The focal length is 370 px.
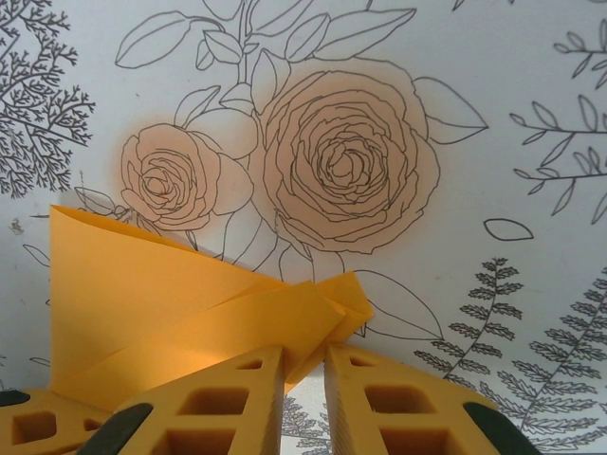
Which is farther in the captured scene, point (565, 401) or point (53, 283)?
point (53, 283)

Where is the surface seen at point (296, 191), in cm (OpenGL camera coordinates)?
(-0.2, 0.8, -8.2)

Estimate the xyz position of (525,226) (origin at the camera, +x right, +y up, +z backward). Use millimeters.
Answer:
(44, 0, -73)

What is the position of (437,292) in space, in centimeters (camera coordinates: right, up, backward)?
(2.9, -1.4, -8.1)

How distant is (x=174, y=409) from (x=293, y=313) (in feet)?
0.109

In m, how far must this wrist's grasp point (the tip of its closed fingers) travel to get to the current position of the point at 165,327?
0.039

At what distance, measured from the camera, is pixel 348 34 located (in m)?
0.071

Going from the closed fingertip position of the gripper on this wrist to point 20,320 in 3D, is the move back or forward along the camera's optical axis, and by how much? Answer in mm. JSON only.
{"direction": "forward", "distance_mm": 22}

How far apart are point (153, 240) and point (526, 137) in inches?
3.36

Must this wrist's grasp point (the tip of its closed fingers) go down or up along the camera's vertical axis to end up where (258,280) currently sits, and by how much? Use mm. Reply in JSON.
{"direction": "up", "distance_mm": 21}

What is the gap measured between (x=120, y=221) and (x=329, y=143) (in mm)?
58

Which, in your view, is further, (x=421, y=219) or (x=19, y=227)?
(x=19, y=227)

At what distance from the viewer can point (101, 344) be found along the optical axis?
10.7cm

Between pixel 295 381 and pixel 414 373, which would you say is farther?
pixel 295 381

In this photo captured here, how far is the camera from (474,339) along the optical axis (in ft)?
0.269

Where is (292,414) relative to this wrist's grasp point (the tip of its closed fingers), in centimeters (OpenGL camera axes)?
(-0.4, -1.7, -0.7)

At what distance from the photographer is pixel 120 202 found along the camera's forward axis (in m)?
0.094

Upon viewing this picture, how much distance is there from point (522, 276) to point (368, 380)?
0.124ft

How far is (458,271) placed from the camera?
0.079m

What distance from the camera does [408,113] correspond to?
7.2 cm

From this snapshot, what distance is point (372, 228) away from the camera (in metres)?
0.081

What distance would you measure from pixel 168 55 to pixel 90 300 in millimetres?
69

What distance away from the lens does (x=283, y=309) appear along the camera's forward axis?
89 mm

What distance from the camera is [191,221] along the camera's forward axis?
0.091 m
